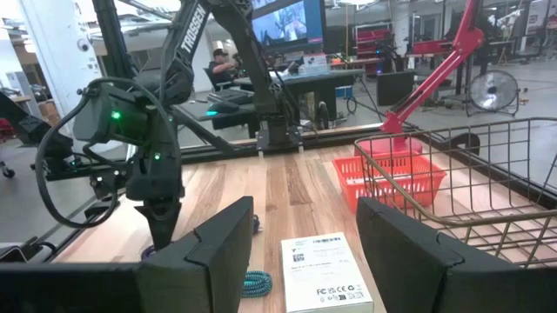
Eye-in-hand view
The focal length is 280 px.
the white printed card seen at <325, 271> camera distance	30.6 cm
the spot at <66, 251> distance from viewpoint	42.6 cm
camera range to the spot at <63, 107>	328.8 cm
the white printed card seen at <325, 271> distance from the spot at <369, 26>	445.1 cm
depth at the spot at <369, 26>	406.5 cm
